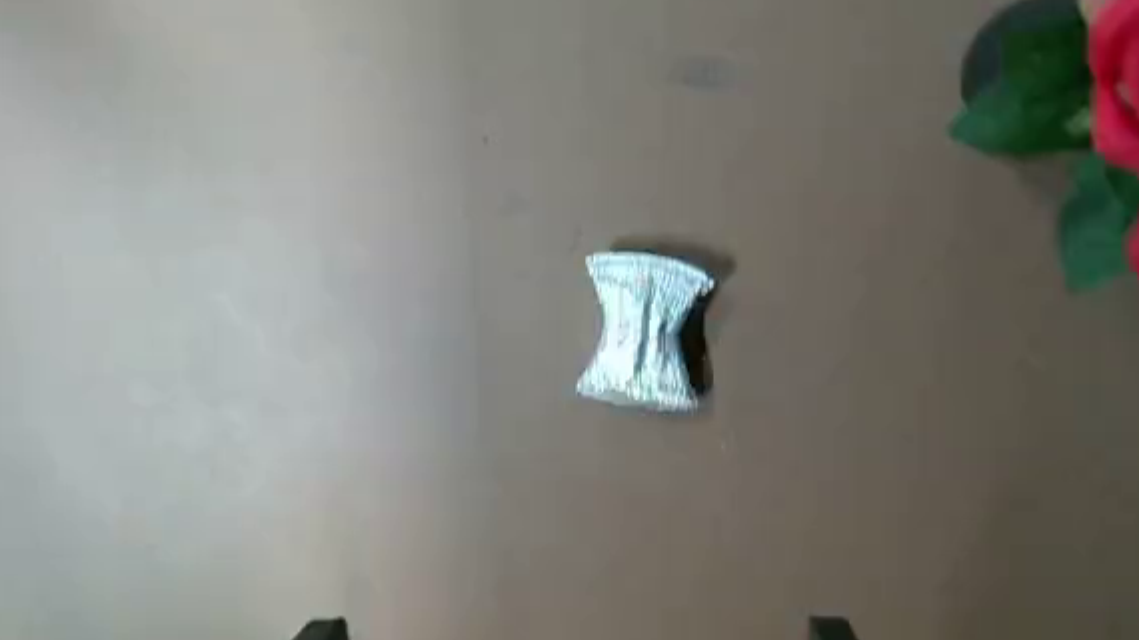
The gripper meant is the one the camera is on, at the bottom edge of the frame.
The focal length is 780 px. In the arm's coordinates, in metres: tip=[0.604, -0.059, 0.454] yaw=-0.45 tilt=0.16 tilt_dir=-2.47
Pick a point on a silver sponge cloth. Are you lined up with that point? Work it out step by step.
Silver sponge cloth: pixel (650, 293)
Going straight down, the gripper lands at: (659, 278)
Gap right in the image ~ -0.007 m
Gap up in the image ~ -0.011 m
Image right, in the arm's axes = (cos(yaw), sin(yaw)) = (cos(-0.45), sin(-0.45)) = (0.900, -0.435)
Image up, in the arm's axes = (-sin(yaw), cos(yaw)) = (0.435, 0.900)
Move = gap right * image right + gap up * image up = -0.007 * (0.900, -0.435) + (-0.011) * (0.435, 0.900) = (-0.011, -0.007) m
New position = tip + move = (0.604, -0.059) + (-0.011, -0.007) = (0.593, -0.066) m
Length of the move = sqrt((-0.011)**2 + (-0.007)**2) = 0.013 m
Lined up (within 0.02 m)? 0.013 < 0.02, so yes
